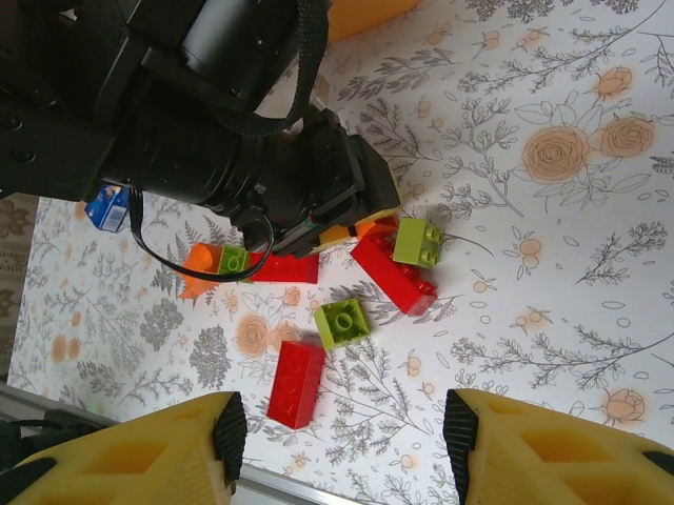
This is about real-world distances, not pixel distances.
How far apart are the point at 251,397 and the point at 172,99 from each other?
0.930ft

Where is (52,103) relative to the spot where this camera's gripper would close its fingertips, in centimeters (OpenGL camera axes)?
(-9.8, 8.6, -4.3)

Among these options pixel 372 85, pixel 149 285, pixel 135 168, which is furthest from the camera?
pixel 149 285

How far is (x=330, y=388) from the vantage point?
1.102ft

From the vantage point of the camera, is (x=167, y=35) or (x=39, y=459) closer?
(x=39, y=459)

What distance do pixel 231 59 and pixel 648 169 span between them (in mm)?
247

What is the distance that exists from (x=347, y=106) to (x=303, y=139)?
0.14 metres

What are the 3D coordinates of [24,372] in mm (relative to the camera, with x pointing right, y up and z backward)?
(-471, -181, -607)

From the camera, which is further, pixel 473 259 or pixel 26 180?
pixel 473 259

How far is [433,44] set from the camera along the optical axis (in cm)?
33.7

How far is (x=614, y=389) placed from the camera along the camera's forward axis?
238 mm

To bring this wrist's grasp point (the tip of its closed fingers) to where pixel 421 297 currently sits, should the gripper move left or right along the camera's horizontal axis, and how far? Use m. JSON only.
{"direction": "right", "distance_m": 0.054}

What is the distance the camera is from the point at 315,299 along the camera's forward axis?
357mm

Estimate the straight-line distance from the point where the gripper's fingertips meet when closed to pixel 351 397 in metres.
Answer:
0.24

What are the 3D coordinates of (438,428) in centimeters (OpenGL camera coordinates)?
(6.9, -12.4, -28.6)

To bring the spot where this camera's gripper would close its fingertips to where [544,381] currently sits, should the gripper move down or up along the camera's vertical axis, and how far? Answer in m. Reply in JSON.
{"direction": "down", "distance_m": 0.046}

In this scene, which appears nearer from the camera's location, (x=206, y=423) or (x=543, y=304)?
(x=206, y=423)

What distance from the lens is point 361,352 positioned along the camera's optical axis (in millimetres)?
326

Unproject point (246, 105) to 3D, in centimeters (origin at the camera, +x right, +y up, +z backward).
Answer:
(-4.0, 6.2, -17.4)

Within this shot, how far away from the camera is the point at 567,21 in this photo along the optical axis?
0.934 feet

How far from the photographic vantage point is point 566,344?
25.4 centimetres

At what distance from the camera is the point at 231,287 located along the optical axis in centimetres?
41.2

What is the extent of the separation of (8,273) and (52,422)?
0.33 metres

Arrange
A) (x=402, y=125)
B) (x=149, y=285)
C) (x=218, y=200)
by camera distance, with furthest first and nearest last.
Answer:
(x=149, y=285), (x=402, y=125), (x=218, y=200)

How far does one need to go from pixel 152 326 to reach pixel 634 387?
0.45m

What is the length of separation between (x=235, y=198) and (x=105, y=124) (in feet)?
0.24

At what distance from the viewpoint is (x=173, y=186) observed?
0.633 feet
